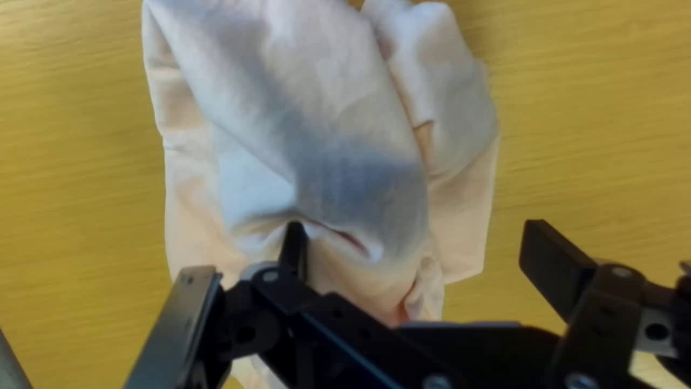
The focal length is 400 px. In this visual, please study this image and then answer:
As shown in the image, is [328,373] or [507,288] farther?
[507,288]

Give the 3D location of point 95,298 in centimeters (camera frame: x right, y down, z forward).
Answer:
(-16.2, 6.6, 25.5)

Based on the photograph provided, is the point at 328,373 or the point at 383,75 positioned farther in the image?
the point at 383,75

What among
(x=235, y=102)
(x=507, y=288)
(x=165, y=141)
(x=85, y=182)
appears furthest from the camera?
(x=507, y=288)

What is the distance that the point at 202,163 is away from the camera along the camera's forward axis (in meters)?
0.196

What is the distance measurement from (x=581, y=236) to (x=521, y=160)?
0.224ft

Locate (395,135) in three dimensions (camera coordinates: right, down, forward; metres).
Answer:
(0.019, -0.023, 0.154)

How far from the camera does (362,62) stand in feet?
0.496

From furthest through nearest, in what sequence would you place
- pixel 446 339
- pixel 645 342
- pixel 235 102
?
1. pixel 235 102
2. pixel 645 342
3. pixel 446 339

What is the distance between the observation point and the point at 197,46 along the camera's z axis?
0.144m

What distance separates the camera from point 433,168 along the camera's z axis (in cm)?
17.3

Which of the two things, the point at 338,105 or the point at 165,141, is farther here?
the point at 165,141

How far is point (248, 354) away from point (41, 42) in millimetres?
198

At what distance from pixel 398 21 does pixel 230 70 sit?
0.073 m

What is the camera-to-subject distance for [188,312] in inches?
3.88

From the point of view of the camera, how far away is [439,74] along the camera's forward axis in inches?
6.46

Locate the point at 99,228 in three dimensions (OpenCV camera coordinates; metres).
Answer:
(-0.149, 0.020, 0.239)

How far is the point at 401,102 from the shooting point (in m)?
0.163

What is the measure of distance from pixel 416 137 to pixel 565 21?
11.5 cm

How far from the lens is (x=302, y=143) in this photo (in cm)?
14.9

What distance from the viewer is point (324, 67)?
150mm

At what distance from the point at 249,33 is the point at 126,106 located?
0.353 ft

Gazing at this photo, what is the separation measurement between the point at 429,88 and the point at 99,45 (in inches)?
6.66
